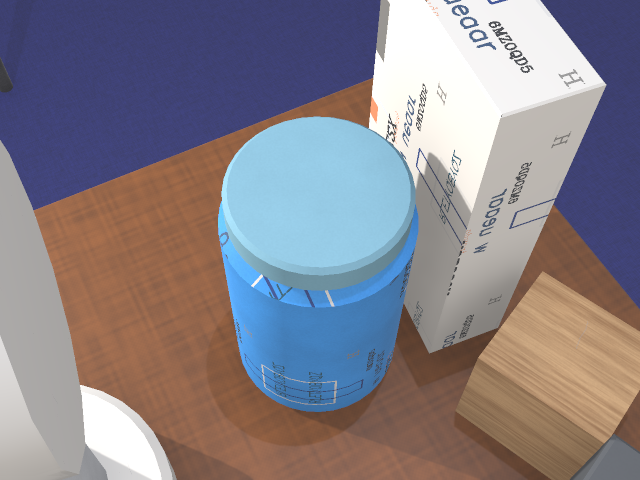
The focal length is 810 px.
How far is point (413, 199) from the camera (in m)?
0.293
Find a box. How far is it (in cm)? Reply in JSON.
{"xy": [477, 145], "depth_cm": 27.4}
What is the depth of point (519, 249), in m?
0.341
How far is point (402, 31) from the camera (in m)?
0.305
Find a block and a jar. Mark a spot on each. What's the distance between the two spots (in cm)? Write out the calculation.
Block: pixel (554, 379), depth: about 33.0 cm
Jar: pixel (317, 258), depth: about 27.8 cm
Gap across the image: about 10.9 cm
Depth gap = 33.0 - 27.8 = 5.2 cm
Straight-line distance = sqrt(gap across the image^2 + depth gap^2) = sqrt(10.9^2 + 5.2^2) = 12.1 cm
